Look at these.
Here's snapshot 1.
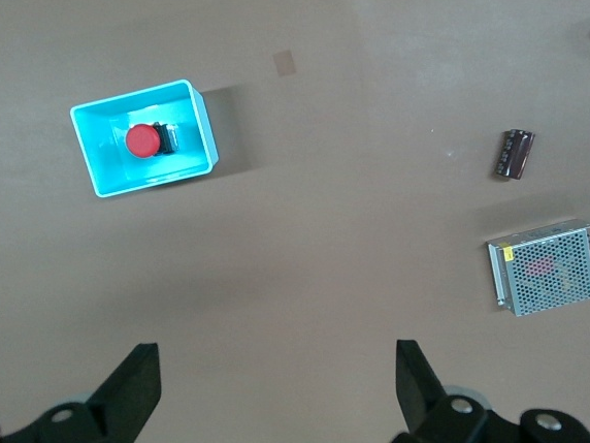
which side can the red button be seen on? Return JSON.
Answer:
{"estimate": "left"}
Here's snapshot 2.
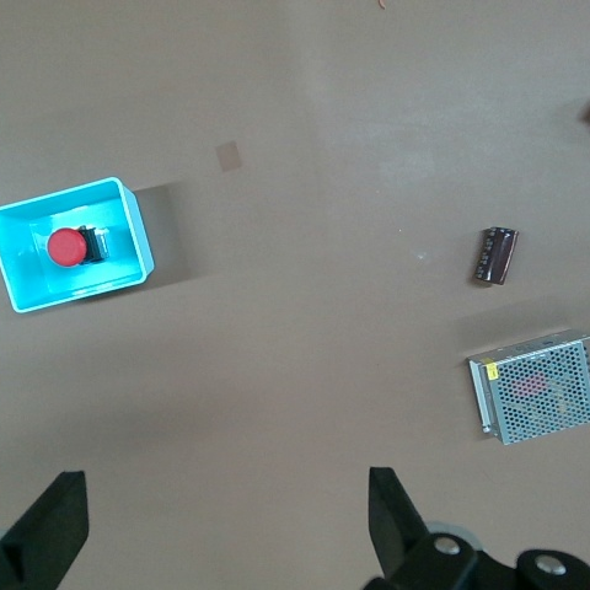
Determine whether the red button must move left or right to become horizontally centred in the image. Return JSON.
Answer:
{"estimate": "right"}
